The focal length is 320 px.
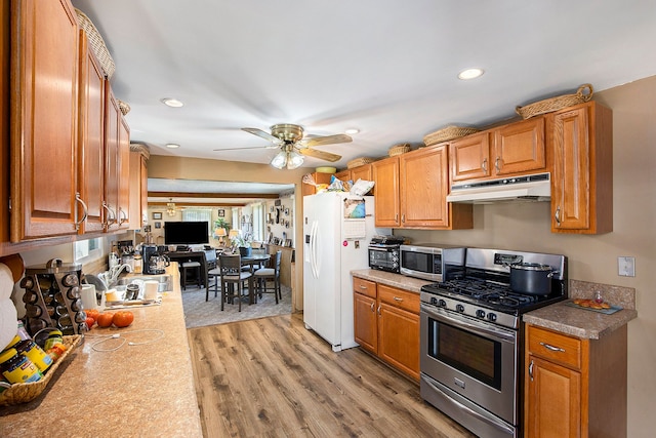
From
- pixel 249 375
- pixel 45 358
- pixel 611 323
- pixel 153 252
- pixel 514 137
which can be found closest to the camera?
pixel 45 358

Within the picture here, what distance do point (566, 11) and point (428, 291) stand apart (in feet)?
6.21

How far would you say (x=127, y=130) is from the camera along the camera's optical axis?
2186mm

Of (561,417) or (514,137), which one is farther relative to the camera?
(514,137)

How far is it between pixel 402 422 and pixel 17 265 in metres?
2.43

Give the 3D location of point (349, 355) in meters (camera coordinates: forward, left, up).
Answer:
(3.47, -0.23, -1.47)

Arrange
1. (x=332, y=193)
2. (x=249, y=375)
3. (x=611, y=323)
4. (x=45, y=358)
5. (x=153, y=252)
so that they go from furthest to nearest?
(x=153, y=252) → (x=332, y=193) → (x=249, y=375) → (x=611, y=323) → (x=45, y=358)

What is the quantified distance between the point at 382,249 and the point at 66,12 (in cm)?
307

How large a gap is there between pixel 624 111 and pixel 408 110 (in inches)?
52.3

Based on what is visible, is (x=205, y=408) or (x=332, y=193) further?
(x=332, y=193)

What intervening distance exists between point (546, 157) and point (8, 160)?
260 cm

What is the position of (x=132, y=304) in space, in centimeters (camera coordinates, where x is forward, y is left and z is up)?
(227, 138, -60)

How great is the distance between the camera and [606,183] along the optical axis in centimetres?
202

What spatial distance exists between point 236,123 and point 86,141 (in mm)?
1695

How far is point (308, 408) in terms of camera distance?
8.31 feet

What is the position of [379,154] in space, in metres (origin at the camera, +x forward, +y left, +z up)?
(4.03, -0.65, 0.81)

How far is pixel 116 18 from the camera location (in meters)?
1.34

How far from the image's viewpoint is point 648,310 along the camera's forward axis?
6.34 ft

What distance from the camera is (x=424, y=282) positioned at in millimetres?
2922

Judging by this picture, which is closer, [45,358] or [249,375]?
[45,358]

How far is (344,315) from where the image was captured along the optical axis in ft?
11.9

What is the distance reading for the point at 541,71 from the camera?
5.96 ft

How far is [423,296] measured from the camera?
259 centimetres
